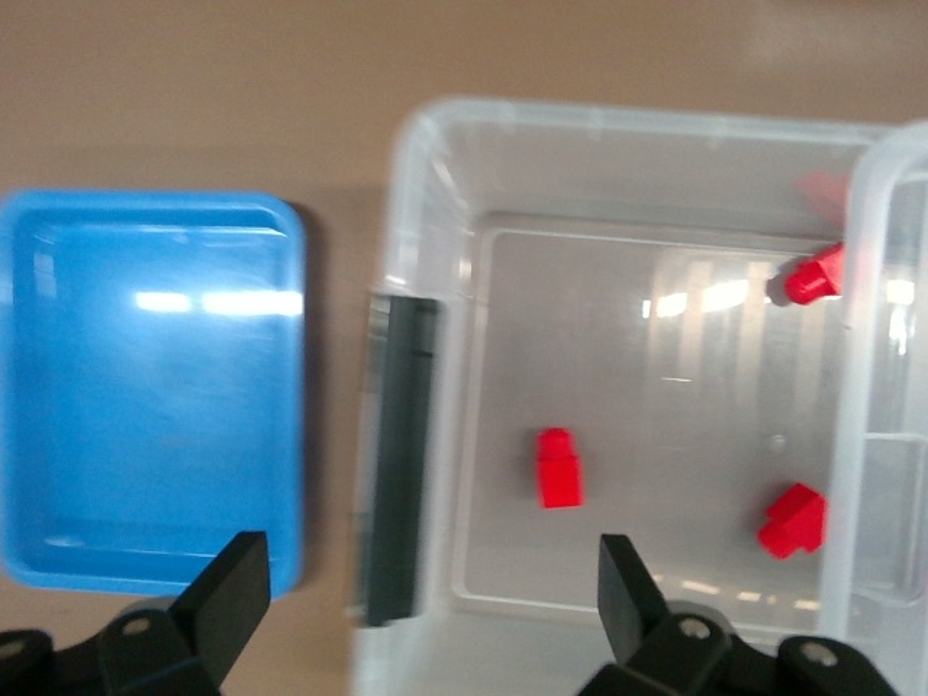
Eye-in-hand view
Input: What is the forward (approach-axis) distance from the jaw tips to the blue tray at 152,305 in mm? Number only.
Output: 318
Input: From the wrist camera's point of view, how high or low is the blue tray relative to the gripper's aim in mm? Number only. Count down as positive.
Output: -76
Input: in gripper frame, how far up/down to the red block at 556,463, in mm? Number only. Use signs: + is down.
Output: 41
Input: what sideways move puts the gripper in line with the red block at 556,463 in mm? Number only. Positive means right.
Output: 75
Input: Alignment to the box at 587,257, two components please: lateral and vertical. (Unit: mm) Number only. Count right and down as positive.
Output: [104, -114]
